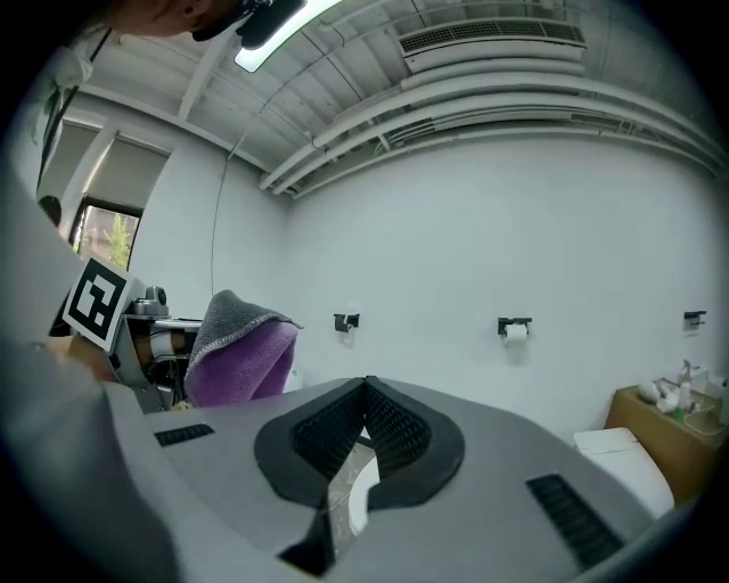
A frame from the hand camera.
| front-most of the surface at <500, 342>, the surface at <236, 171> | surface at <500, 342> |
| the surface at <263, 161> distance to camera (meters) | 1.49 |
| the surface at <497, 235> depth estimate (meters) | 0.88 |
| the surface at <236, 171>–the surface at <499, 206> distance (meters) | 2.49 |
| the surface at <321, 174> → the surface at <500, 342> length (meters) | 2.42 |
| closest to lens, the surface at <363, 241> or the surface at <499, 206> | surface at <499, 206> |
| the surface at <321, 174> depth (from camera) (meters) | 1.85 |
